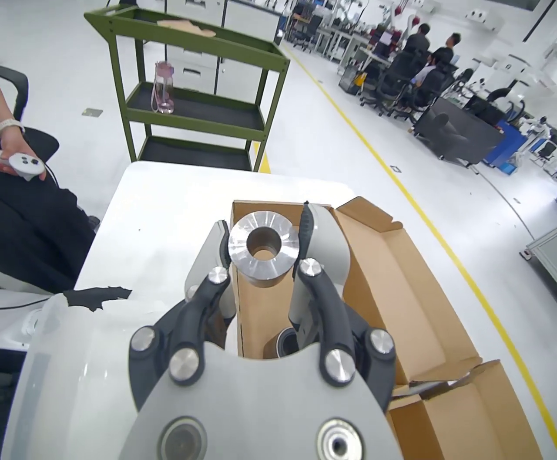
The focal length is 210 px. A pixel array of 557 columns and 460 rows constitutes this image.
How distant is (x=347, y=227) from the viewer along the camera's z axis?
1.383 ft

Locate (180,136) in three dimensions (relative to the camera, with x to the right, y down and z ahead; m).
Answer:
(-0.660, -0.610, 1.474)

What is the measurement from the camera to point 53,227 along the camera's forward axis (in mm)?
484

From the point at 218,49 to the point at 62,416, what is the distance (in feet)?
3.217

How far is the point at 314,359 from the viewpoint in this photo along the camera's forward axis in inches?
2.36

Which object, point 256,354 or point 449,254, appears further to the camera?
point 449,254

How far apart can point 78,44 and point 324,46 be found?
4.491 metres

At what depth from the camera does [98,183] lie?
3.544ft

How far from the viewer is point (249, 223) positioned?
0.113 meters

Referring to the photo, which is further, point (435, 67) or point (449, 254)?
point (435, 67)

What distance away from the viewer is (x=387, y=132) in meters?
2.796

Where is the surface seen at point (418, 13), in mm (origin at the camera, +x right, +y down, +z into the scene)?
(3055, -4349, 3859)

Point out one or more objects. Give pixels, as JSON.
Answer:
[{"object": "shiny round metal ring", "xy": [263, 256]}]

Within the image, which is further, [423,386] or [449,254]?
[449,254]

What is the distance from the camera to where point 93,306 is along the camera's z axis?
221 millimetres

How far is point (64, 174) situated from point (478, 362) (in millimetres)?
1714

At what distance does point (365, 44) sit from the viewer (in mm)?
3324

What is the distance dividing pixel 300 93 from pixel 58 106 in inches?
102.44
